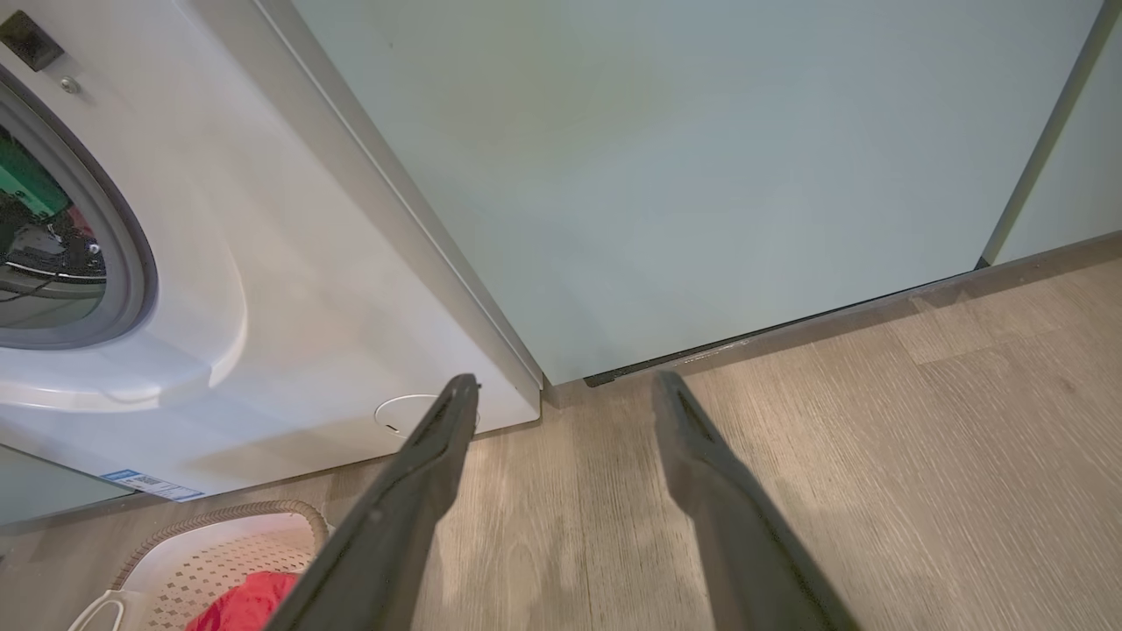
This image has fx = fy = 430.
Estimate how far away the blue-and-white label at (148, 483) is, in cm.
55.1
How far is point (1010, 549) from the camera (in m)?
0.317
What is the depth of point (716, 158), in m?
0.267
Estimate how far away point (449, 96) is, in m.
0.221
